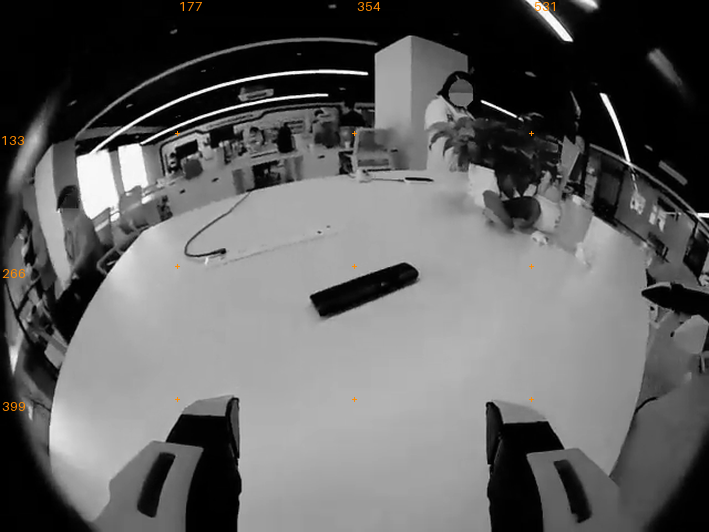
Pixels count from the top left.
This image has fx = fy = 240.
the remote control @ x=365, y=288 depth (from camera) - 29.8 centimeters.
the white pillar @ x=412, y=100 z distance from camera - 203.0 centimeters.
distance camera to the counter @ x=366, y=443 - 15.6 centimeters.
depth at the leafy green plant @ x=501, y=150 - 44.8 centimeters.
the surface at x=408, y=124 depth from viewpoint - 224.8 centimeters.
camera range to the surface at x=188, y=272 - 35.8 centimeters.
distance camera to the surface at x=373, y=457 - 14.7 centimeters.
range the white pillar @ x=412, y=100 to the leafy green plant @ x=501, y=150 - 238.3 centimeters.
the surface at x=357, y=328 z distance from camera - 25.7 centimeters.
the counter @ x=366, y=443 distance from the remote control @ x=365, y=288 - 18.7 centimeters.
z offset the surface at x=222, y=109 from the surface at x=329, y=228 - 234.6 centimeters.
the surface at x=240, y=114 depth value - 303.2 centimeters.
